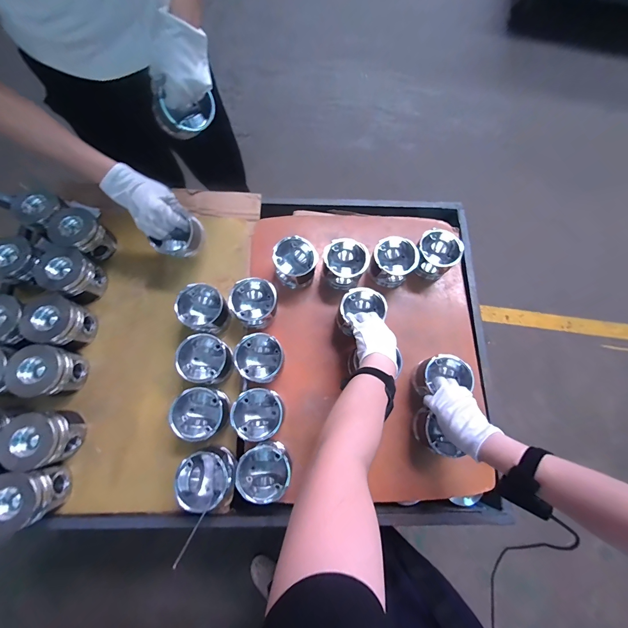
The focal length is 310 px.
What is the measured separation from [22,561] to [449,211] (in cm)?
195.0

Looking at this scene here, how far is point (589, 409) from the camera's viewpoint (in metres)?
1.40

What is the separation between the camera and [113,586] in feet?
3.94

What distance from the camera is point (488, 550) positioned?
108.4cm

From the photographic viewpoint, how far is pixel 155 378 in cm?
67.6

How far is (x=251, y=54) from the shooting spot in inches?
68.23

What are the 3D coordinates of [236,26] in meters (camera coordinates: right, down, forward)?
(-0.420, -1.565, 1.673)

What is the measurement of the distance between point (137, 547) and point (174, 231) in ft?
4.42

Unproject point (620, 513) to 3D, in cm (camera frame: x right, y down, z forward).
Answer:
(33.7, 22.0, 33.7)

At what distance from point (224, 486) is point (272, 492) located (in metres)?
0.09

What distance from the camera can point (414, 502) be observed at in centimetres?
60.7

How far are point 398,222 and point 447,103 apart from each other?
1446 millimetres

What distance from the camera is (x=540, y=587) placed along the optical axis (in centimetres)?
110.7

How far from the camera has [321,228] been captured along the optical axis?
2.536 ft

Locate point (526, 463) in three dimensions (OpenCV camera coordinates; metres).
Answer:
(0.294, 0.207, 0.425)

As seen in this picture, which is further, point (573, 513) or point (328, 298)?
point (328, 298)

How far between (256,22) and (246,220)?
1722 mm

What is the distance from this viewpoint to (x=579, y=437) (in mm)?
1386

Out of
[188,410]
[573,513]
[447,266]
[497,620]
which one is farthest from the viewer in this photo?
[497,620]

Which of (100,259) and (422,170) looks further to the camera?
(422,170)

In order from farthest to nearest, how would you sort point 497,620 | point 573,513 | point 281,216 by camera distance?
point 497,620 → point 281,216 → point 573,513

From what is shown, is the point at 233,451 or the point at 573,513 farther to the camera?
the point at 233,451

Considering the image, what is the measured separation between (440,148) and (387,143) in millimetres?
313
